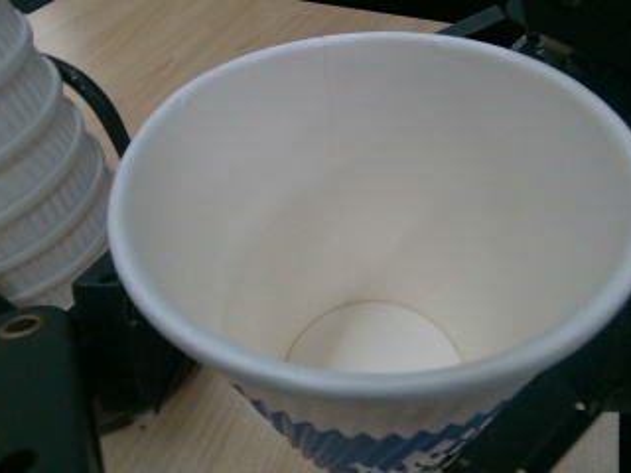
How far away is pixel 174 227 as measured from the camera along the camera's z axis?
3.09 inches

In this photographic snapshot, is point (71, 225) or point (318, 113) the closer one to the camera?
point (318, 113)

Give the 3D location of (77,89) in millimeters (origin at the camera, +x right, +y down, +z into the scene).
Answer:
(-79, -49, 144)

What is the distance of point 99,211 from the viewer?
0.485ft

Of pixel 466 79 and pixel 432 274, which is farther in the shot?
pixel 432 274

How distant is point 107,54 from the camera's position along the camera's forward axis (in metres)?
0.42

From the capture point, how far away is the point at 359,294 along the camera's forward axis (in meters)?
0.14

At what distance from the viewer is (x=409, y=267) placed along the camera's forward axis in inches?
4.90

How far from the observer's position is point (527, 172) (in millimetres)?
81

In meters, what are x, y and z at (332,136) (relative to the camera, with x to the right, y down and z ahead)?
(0.004, -0.023, 0.097)

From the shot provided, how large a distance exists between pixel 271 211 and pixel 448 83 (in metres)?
0.05

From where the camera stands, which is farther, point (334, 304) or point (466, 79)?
point (334, 304)

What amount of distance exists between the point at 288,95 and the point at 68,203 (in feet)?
0.28

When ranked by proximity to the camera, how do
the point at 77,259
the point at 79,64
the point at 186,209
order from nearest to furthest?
the point at 186,209
the point at 77,259
the point at 79,64

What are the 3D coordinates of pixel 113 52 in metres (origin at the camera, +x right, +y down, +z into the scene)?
(-0.196, -0.180, 0.419)

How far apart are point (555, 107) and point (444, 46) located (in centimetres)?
2.5

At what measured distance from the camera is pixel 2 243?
12.1cm

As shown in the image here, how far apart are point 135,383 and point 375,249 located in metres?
0.07

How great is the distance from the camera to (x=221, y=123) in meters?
0.09

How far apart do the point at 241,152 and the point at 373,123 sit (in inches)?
1.18

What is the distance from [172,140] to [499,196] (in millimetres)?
67

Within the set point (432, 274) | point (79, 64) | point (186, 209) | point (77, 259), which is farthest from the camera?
point (79, 64)

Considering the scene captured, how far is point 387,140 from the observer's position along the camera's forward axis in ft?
0.32
